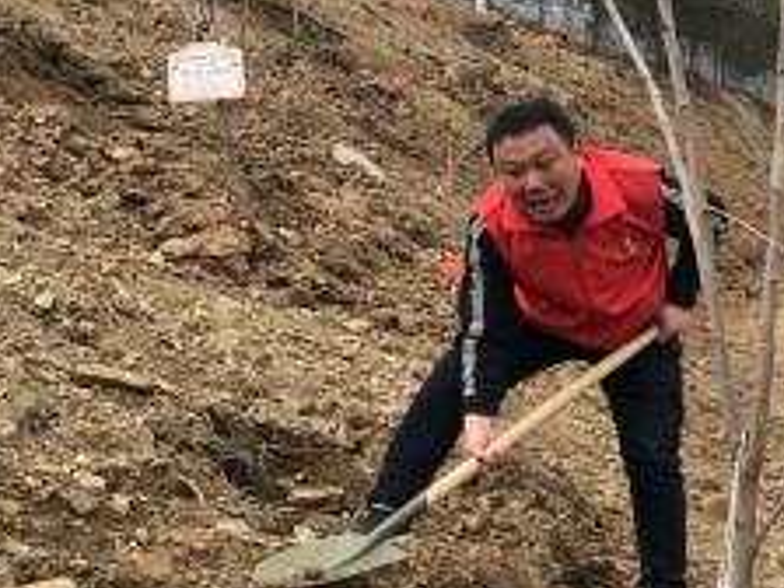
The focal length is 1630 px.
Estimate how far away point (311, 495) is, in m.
5.098
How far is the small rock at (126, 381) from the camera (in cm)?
526.2
